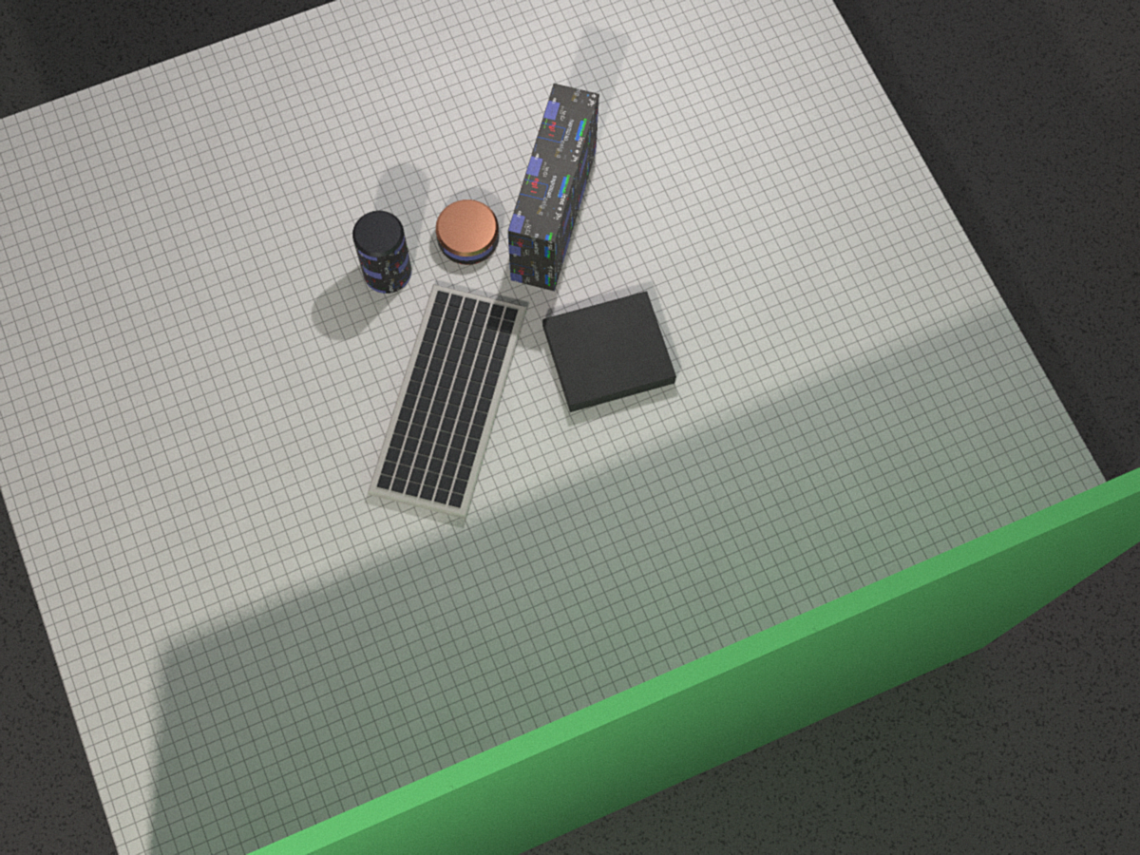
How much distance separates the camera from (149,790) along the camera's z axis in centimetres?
180.1

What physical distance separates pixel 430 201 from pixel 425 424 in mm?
329

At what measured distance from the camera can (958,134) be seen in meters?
2.983

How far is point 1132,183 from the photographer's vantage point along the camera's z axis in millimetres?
2952

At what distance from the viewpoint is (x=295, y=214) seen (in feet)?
6.732

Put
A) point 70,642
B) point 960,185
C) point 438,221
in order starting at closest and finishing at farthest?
point 70,642 → point 438,221 → point 960,185

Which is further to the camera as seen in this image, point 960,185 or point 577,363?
point 960,185

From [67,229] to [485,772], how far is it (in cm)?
111.2

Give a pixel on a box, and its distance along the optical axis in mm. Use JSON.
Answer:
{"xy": [608, 351], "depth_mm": 1962}

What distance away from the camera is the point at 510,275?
2.008 meters

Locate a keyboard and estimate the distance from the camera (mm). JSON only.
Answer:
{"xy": [447, 402], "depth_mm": 1951}

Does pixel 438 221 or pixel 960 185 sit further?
pixel 960 185

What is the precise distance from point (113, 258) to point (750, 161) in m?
0.884

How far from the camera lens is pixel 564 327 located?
6.473 ft

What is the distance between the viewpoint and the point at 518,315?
6.534ft

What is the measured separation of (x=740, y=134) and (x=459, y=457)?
61.5cm

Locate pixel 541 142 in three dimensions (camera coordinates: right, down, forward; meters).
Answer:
(-0.036, -0.366, 1.922)

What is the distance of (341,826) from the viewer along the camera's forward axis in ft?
4.239

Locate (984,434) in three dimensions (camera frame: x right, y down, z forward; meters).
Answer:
(0.543, 0.009, 1.960)
